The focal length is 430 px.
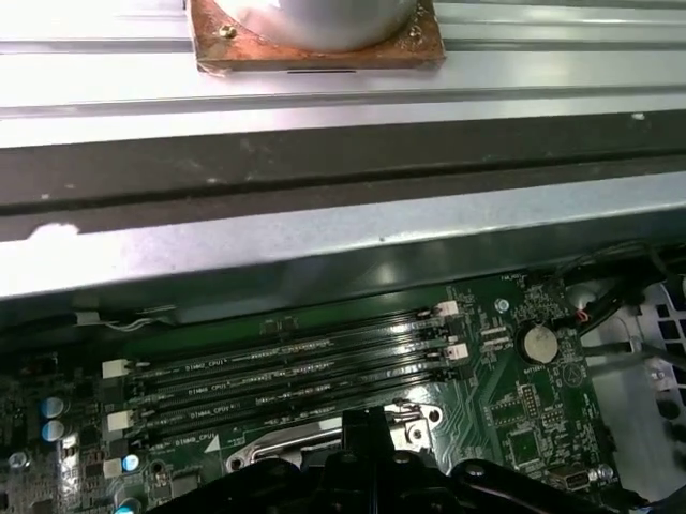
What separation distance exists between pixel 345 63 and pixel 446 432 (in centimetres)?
22.0

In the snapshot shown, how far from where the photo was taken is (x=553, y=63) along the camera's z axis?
12.06 inches

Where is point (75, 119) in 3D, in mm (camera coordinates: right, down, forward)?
(-141, -76, 224)

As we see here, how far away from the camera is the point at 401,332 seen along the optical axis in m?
0.211

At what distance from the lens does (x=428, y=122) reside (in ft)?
0.212

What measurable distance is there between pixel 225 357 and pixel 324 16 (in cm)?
18.9

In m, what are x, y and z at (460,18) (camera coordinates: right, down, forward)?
(0.084, -0.171, 0.296)

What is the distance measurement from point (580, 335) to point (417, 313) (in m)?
0.110

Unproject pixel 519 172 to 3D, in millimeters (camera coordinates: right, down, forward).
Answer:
(29, -14, 68)

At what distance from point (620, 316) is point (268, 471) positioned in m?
0.255

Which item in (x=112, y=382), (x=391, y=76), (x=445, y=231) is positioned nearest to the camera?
(x=445, y=231)

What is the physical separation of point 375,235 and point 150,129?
0.707 ft

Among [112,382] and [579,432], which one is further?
[579,432]

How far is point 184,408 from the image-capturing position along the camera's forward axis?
0.599 ft

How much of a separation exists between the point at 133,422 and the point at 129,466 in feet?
0.061

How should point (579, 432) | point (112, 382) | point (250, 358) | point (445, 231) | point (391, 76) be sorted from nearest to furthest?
point (445, 231) → point (112, 382) → point (250, 358) → point (579, 432) → point (391, 76)

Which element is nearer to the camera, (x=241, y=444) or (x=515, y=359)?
(x=241, y=444)

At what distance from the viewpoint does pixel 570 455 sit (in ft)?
0.717

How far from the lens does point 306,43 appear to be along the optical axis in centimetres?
24.9

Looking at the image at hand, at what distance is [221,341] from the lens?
19.3 cm

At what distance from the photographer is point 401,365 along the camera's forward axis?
20.7 centimetres

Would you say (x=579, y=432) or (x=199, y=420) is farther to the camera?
(x=579, y=432)

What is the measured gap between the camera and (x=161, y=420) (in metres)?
0.179
